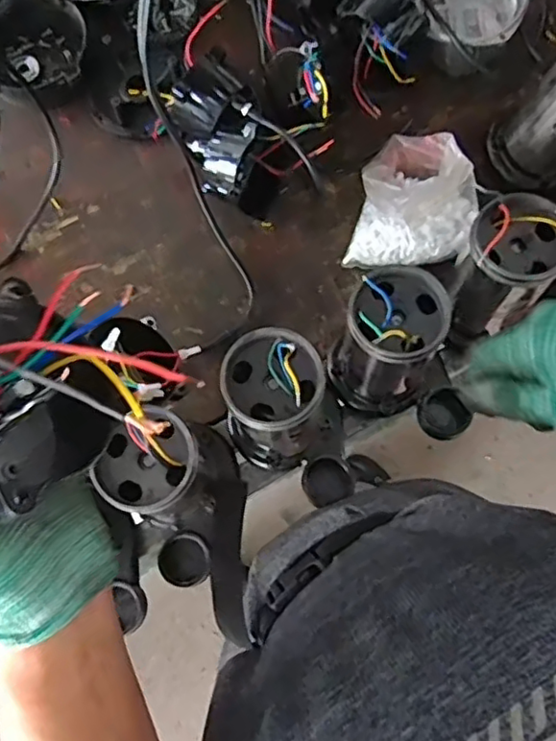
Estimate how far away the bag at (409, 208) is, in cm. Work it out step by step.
Endpoints: (360, 212), (478, 212)
Physical span ≈ 13.5 cm
Span in the image = 478 - 360 = 118 px
Focal length ≈ 620 px
Distance = focal length * physical span / span in the image = 620 * 13.5 / 118 = 70.9 cm
